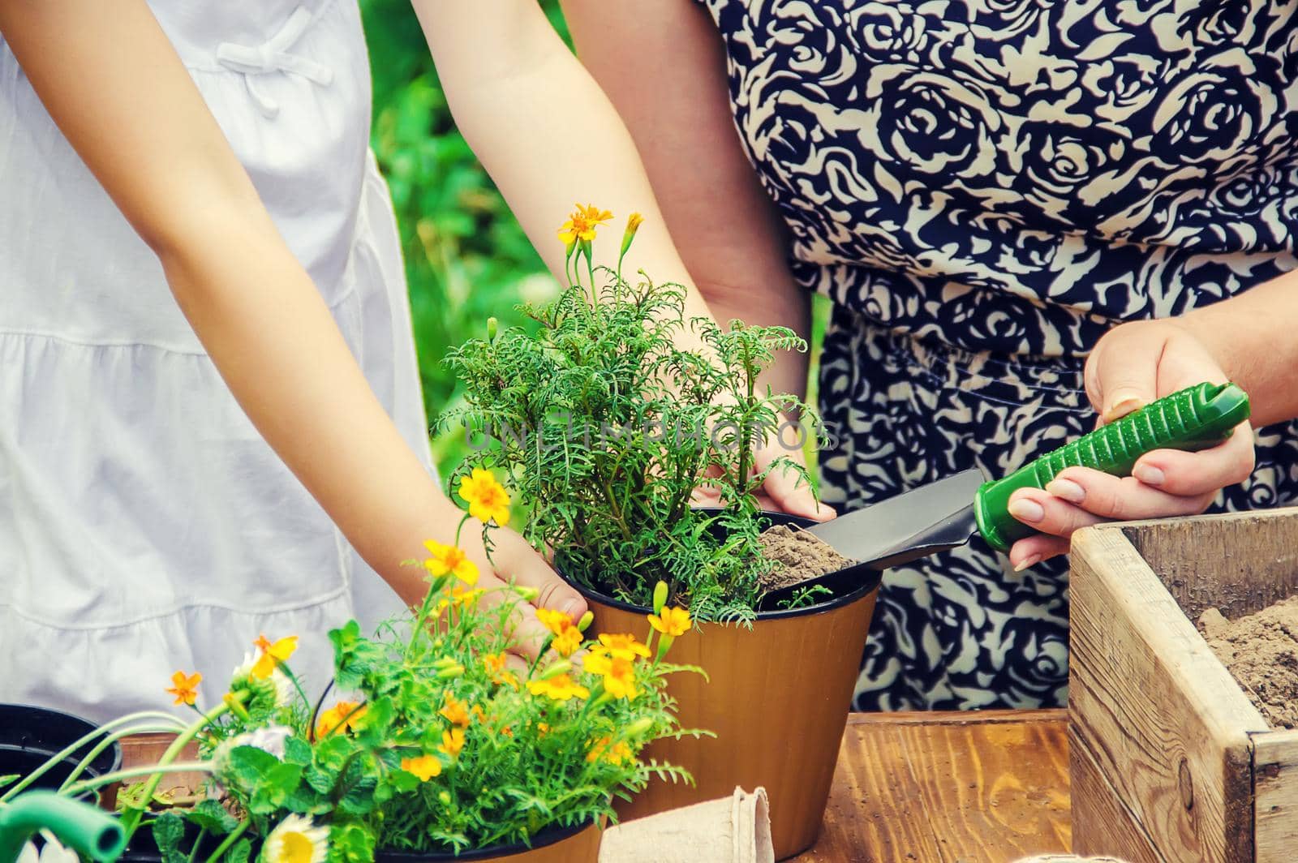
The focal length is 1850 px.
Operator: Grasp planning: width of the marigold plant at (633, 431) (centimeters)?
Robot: Around 21.3 cm.
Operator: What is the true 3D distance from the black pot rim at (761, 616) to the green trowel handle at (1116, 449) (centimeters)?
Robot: Around 20.5 cm.
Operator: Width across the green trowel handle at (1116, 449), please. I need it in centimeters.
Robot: Around 2.7 cm.
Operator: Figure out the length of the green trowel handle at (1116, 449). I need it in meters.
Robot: Around 0.147 m.
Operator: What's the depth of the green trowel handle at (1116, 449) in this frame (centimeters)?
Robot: Around 93.0 cm.
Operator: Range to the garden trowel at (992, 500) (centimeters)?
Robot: Around 95.9 cm.
